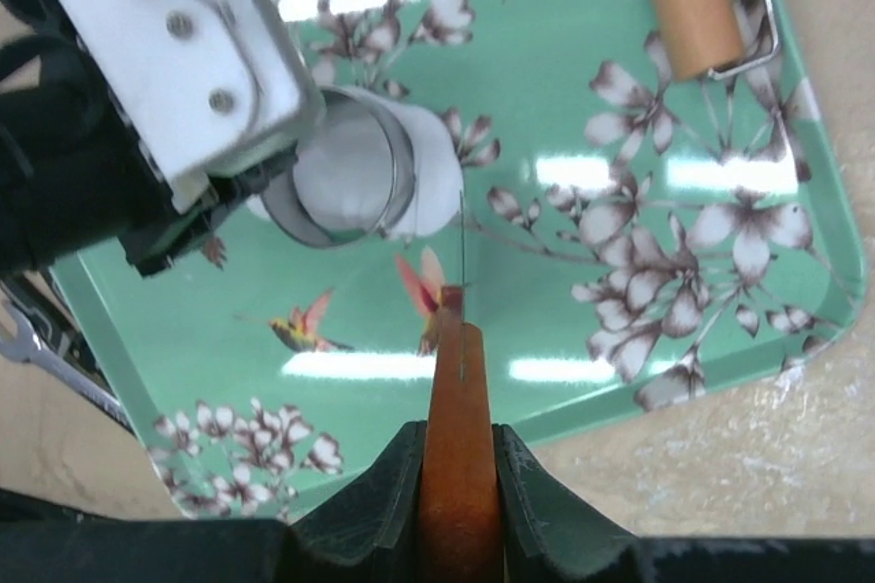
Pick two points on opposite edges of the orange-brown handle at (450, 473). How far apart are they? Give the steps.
Real size ≈ 1.3 cm
Opposite edges: (422, 473), (496, 473)
Size in pixels = 496 - 422 = 74 px
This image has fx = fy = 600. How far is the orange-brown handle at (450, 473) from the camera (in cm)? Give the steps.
Depth = focal length · real size / size in pixels = 600 · 1.3 / 74 = 10.5 cm
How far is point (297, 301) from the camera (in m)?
0.373
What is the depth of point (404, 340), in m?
0.360
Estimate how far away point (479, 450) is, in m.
0.114
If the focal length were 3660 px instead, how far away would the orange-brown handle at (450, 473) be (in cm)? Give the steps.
Depth = focal length · real size / size in pixels = 3660 · 1.3 / 74 = 64.3 cm
